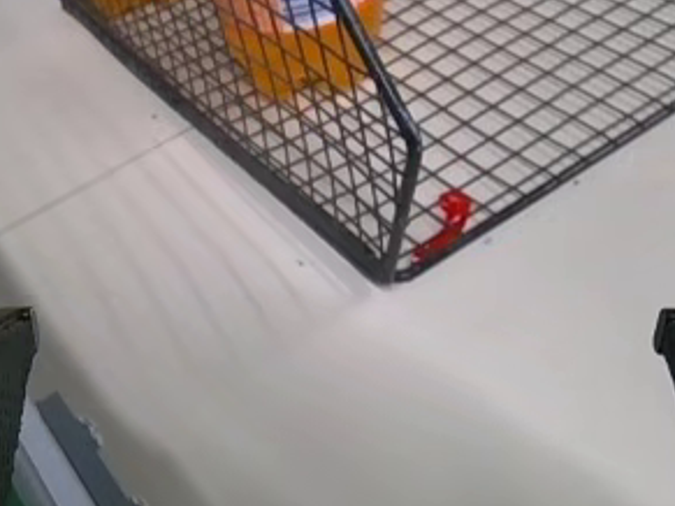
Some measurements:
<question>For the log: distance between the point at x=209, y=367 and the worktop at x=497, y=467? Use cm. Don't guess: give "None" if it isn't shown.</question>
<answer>roughly 8.6 centimeters</answer>
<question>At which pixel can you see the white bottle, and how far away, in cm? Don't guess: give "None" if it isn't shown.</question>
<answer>None</answer>
